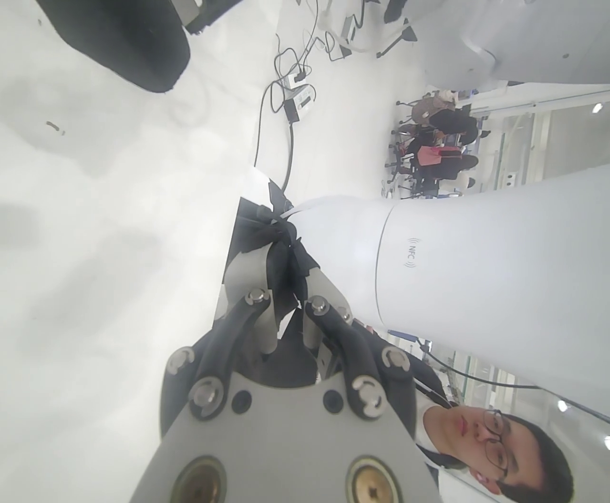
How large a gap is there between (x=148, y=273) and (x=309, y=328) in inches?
9.74

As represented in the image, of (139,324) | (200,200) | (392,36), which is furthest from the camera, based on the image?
(392,36)

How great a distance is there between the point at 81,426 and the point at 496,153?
5.56m

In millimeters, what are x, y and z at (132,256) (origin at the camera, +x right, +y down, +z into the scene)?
(-198, 6, 233)

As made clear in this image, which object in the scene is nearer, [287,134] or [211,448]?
[211,448]

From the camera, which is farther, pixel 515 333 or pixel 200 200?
pixel 200 200

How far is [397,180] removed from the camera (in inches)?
159.02

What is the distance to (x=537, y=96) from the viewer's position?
11.670ft

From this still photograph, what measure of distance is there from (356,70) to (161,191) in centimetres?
262.8

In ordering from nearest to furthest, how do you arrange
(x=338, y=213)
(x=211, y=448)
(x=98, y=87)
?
(x=211, y=448), (x=98, y=87), (x=338, y=213)

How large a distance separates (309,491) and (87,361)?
0.29 m

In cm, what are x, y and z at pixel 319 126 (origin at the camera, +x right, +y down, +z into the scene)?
(11.5, -102.8, 174.9)

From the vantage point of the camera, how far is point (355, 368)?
0.07 m

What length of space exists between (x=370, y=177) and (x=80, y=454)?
10.562ft

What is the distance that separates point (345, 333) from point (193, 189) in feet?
0.93

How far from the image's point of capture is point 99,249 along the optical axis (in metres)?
0.21

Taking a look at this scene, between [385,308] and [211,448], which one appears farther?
[385,308]

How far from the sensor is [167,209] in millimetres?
257

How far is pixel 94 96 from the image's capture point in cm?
18.9

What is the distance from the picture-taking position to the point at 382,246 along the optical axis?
0.30 meters

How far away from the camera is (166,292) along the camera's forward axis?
26.9 centimetres

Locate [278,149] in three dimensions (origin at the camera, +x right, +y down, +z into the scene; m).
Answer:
(-0.179, -0.677, 1.402)

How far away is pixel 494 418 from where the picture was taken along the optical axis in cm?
57.2
